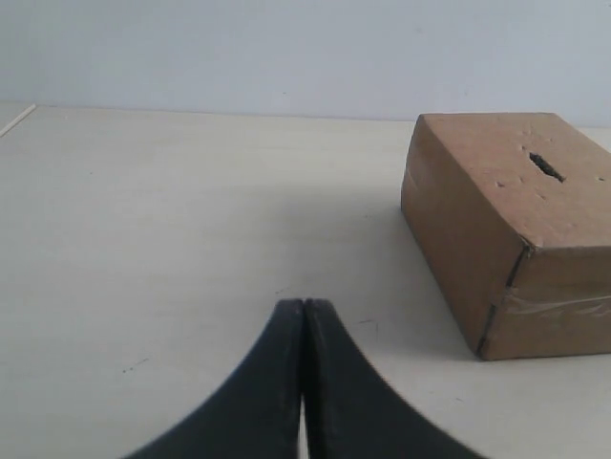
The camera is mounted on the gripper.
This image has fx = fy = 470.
Quick one: depth of the box near (506,238)? 28.7 centimetres
Between the point at (288,212) and the point at (445,54), which is at greater depth? The point at (445,54)
What's farther from the viewpoint: the point at (288,85) or the point at (31,248)? The point at (288,85)
